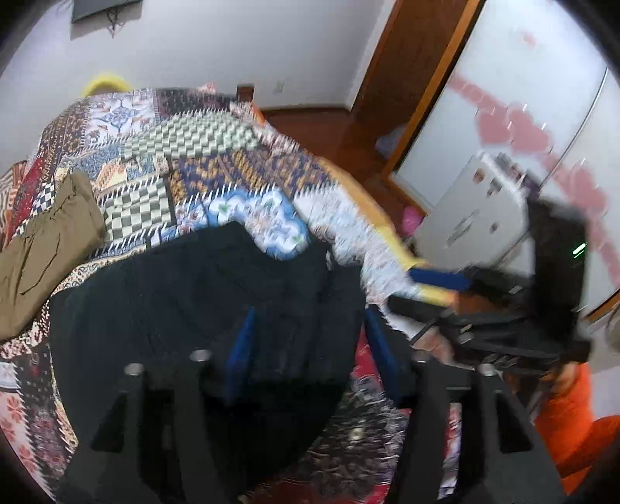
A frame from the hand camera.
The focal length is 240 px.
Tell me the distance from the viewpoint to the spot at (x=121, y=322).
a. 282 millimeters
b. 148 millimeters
b. 148 millimeters
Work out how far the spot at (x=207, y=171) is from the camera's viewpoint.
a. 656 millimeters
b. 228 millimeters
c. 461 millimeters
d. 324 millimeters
d. 324 millimeters
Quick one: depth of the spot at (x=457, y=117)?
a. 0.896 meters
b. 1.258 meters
a. 0.896 meters
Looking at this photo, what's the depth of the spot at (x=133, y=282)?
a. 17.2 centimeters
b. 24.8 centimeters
a. 17.2 centimeters
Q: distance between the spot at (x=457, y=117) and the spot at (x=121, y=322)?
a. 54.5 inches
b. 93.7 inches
a. 54.5 inches
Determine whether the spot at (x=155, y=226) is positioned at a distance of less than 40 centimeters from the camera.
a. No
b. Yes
b. Yes
